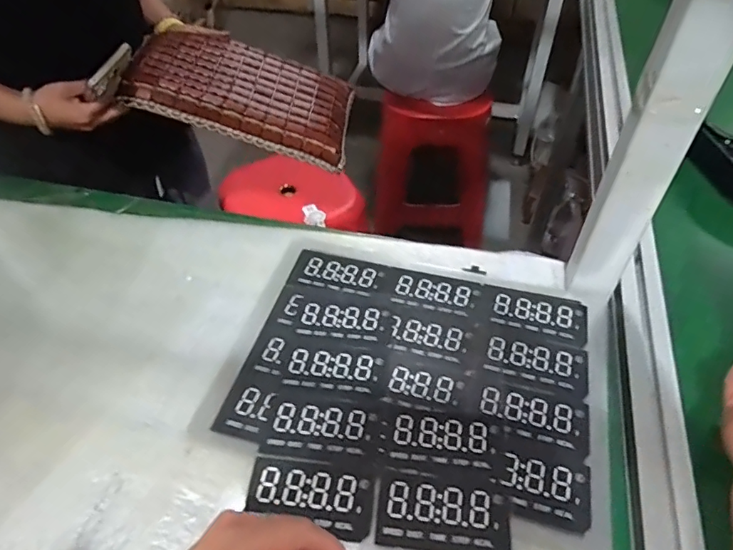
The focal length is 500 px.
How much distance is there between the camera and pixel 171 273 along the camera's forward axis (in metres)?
0.530

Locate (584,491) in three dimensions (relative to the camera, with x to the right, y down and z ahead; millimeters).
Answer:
(157, 156, 364)

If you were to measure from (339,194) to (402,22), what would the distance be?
0.484 m

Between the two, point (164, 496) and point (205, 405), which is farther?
point (205, 405)

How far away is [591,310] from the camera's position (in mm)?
476

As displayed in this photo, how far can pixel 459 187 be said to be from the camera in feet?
4.831

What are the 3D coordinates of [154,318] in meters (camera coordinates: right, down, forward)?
(-0.206, 0.042, 0.493)

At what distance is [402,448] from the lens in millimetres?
387

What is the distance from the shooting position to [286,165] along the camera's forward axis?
115.2 centimetres

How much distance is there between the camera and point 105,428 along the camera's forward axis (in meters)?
0.411

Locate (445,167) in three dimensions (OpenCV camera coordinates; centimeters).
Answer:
(22.8, -31.1, 144.5)

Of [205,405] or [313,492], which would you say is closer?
[313,492]

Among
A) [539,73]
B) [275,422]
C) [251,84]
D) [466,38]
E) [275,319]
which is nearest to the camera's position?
[275,422]

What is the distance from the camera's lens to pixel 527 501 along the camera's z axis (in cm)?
36.0

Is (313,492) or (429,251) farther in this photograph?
(429,251)

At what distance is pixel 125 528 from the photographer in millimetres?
360

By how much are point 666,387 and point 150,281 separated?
503 mm

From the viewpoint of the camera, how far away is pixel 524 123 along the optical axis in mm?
1866

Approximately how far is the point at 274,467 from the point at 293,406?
0.050 metres

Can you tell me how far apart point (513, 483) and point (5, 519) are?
1.202 feet

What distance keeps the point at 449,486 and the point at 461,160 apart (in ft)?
3.932

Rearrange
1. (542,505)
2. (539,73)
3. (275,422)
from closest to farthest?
(542,505), (275,422), (539,73)

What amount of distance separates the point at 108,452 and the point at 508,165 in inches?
75.54
